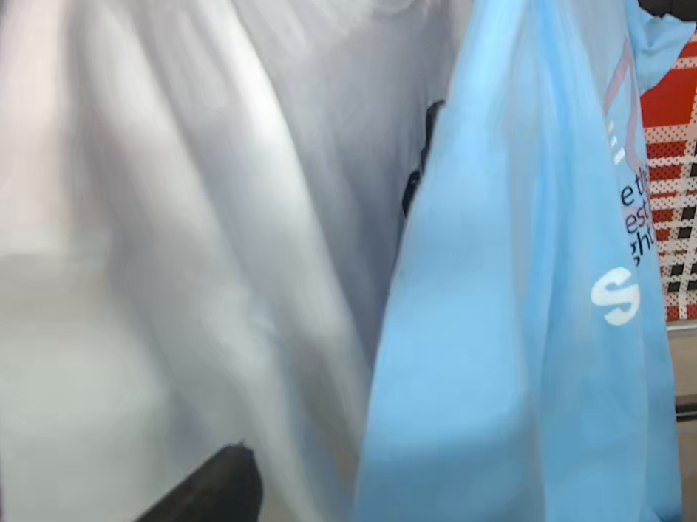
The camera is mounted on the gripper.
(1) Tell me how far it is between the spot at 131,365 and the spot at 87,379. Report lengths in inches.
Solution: Around 0.3 in.
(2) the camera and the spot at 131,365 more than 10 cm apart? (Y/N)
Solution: Y
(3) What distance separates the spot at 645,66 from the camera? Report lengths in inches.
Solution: About 15.1 in from the camera.
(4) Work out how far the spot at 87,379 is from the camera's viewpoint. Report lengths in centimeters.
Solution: 12.8 cm or so.
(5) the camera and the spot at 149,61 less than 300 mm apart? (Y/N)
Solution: Y
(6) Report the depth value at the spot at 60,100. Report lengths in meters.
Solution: About 0.112 m from the camera.
